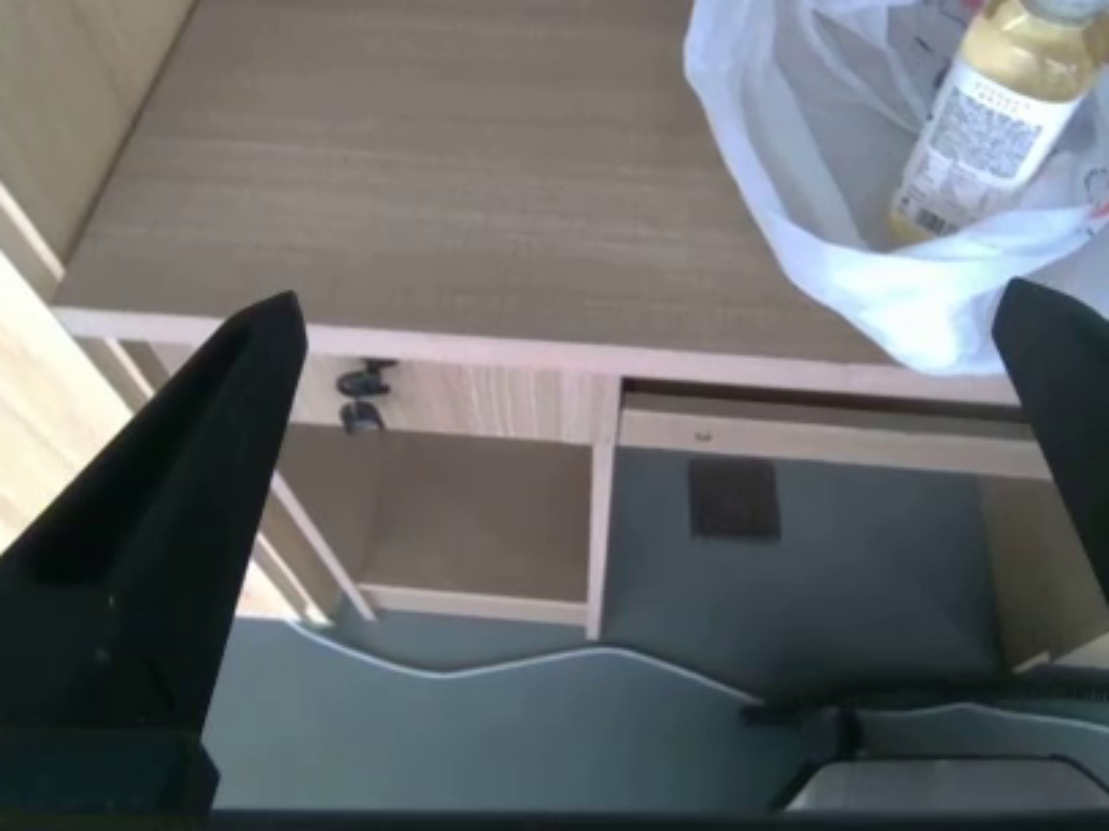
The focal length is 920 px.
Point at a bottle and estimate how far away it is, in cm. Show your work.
Position in the image: (1033, 53)
Opposite edges: (956, 57), (1064, 126)
Apparent size = √((1064 − 956)² + (126 − 57)²) = 128 px
Real size ≈ 5.9 cm
Depth = focal length × real size / apparent size = 920 × 5.9 / 128 = 42.4 cm
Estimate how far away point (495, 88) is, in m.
0.589
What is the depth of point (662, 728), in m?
1.032
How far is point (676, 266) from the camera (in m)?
0.509
